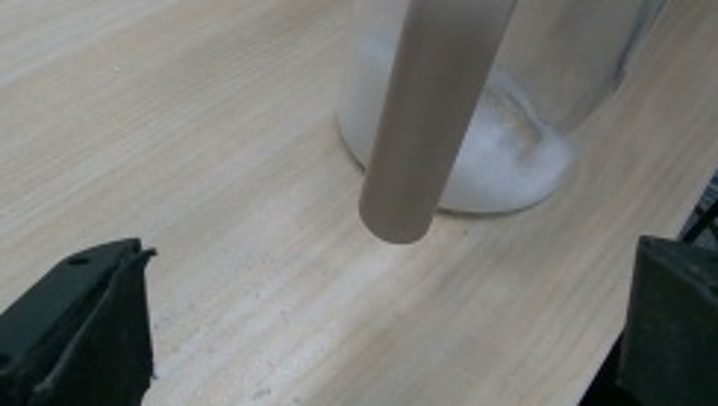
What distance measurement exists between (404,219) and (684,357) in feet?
0.23

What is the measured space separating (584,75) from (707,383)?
0.316ft

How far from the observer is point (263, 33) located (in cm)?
23.8

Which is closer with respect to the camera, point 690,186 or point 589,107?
point 589,107

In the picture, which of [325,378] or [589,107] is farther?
[589,107]

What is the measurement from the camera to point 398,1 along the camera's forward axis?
15.5 cm

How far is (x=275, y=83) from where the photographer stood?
0.720 ft

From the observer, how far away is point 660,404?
8.9 cm

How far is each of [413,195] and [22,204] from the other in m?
0.11

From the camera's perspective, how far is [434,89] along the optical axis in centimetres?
12.2

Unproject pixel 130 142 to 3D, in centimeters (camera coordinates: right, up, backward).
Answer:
(-6.9, 1.8, -19.1)

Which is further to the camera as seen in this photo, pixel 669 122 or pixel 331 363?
pixel 669 122

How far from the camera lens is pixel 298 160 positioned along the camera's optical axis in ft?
0.65

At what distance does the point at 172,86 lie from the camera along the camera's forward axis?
8.29 inches

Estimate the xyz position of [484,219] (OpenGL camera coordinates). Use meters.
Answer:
(0.037, -0.005, -0.193)

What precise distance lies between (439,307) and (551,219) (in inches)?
2.05

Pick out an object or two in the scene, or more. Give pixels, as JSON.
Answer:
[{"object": "jar", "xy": [510, 51]}]

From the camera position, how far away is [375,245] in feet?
0.59
